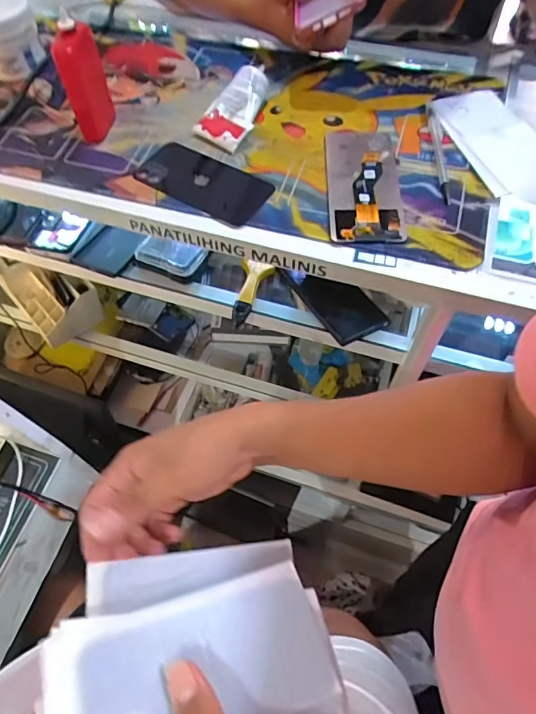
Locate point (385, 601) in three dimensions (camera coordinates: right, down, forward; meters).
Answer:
(0.284, 0.596, 1.173)

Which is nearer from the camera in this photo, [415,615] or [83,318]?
[83,318]

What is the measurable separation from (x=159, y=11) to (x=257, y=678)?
2.460ft

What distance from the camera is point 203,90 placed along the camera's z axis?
548mm

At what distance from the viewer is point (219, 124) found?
0.501 metres

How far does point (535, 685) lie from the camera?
25.9 centimetres

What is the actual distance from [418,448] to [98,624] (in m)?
0.258

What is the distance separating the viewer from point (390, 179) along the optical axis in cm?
48.4

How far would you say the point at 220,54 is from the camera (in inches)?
22.66

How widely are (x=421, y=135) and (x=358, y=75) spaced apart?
118 mm

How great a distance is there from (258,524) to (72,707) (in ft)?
3.579

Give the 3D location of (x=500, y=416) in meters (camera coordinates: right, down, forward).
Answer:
(0.183, 0.047, 0.384)

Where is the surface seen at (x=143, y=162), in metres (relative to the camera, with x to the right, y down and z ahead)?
(-0.130, -0.201, 0.494)

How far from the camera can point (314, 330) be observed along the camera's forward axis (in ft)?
2.099

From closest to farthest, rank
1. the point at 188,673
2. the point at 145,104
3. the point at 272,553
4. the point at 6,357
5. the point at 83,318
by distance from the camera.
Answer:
the point at 188,673 → the point at 272,553 → the point at 145,104 → the point at 83,318 → the point at 6,357

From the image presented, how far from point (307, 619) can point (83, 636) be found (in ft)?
0.454

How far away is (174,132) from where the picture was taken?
1.694 ft

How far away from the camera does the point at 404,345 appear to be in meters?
0.619

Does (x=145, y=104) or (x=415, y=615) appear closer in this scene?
(x=145, y=104)

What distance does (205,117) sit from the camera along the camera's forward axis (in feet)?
1.653

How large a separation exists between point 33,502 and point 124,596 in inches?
14.91

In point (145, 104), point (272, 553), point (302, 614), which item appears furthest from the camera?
point (145, 104)

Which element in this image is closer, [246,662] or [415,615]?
[246,662]
